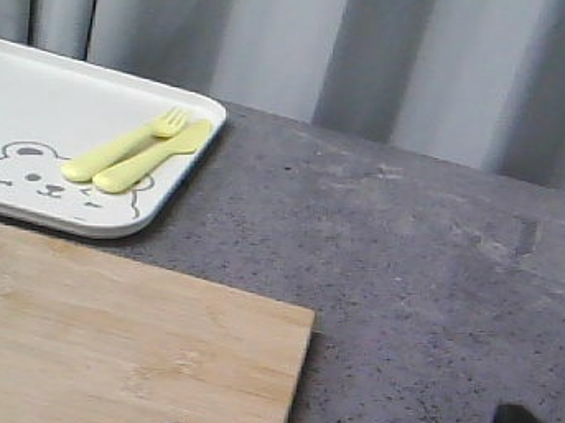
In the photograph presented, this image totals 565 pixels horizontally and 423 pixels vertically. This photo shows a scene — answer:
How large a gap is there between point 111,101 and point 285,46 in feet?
0.576

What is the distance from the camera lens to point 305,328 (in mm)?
430

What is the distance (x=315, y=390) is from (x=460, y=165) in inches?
15.80

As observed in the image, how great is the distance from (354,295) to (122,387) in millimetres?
186

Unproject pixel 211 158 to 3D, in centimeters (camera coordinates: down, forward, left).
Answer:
(-4.1, 64.2, 5.5)

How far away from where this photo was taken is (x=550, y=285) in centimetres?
56.9

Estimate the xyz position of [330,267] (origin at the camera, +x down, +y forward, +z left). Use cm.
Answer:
(3.7, 52.9, -3.1)

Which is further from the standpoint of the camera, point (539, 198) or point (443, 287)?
point (539, 198)

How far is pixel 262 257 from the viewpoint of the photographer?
0.524 m

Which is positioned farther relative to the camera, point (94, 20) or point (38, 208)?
point (94, 20)

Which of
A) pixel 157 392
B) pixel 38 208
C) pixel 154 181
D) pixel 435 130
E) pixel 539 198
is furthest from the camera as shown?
pixel 435 130

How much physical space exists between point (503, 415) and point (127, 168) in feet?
1.623

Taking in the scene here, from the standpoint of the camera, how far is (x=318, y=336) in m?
0.456

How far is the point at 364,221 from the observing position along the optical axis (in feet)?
1.975

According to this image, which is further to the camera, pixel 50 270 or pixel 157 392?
pixel 50 270

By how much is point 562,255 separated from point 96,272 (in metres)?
0.364

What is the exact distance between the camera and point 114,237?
1.658ft

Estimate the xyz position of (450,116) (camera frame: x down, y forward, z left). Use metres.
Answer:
(-0.090, 0.762, -0.158)

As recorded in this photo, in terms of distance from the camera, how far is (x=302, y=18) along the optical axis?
0.757 m

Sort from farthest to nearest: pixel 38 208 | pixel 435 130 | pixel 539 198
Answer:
pixel 435 130 → pixel 539 198 → pixel 38 208

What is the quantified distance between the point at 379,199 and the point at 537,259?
5.12 inches

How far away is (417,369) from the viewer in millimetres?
446

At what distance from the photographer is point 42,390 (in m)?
0.351
